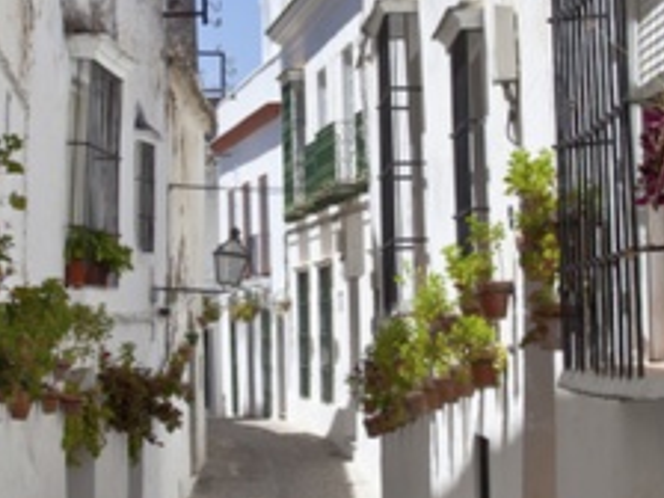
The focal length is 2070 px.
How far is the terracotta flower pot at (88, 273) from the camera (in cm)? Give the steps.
Opposite edges: (64, 273), (118, 273)
True size ≈ 41.5 cm
Apparent size = 118 − 64 = 54 px
Depth = focal length × true size ÷ apparent size = 2070 × 41.5 ÷ 54 = 1590.8 cm
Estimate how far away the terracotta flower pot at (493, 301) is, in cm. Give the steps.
Opposite edges: (495, 280), (495, 322)
True size ≈ 20.9 cm
Apparent size = 322 − 280 = 42 px
Depth = focal length × true size ÷ apparent size = 2070 × 20.9 ÷ 42 = 1030.1 cm
